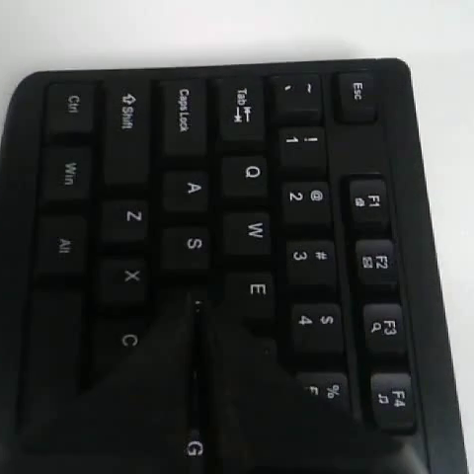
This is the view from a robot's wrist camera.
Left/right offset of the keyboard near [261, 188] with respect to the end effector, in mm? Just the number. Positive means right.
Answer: 21
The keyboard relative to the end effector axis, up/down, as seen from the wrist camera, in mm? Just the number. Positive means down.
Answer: -28
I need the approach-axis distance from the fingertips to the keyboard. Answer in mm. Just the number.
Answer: 46
